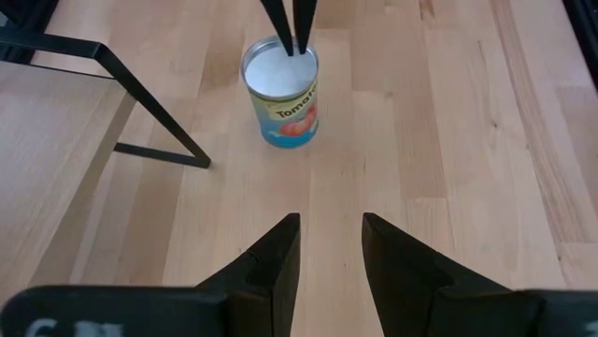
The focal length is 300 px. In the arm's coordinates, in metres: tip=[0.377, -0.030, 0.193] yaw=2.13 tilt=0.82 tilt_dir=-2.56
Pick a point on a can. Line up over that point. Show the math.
Can: at (278, 74)
Going straight down, the gripper lands at: (319, 286)
Gap right in the picture ≈ -0.031 m
Gap up in the picture ≈ 0.156 m
Picture right, in the arm's axes = (cos(yaw), sin(yaw)) = (cos(2.13), sin(2.13)) = (-0.531, 0.848)
Picture up, in the arm's axes = (-sin(yaw), cos(yaw)) = (-0.848, -0.531)
Move = gap right × picture right + gap up × picture up = -0.031 × (-0.531, 0.848) + 0.156 × (-0.848, -0.531) = (-0.116, -0.109) m
Target = tip + move = (0.377, -0.030) + (-0.116, -0.109) = (0.261, -0.139) m
Length of the move = √((-0.116)² + (-0.109)²) = 0.159 m
Already lined up (within 0.02 m)? 0.159 ≥ 0.02, so no
